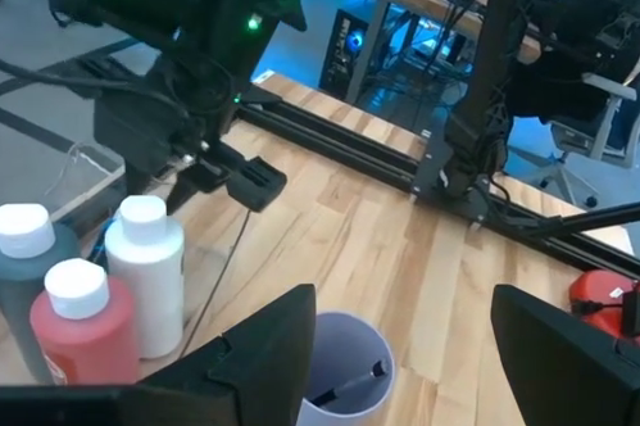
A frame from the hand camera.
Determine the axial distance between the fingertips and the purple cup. 0.17 m ahead.
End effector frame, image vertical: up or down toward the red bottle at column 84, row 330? Down, in its own frame.
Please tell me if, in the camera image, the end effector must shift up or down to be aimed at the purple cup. The answer is down.
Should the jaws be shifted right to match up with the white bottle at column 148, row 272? Nope
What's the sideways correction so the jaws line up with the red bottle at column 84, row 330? That's 0.17 m to the left.
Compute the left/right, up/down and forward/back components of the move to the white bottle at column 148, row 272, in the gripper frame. It's 0.16 m to the left, 0.07 m down and 0.15 m forward in the gripper's frame.
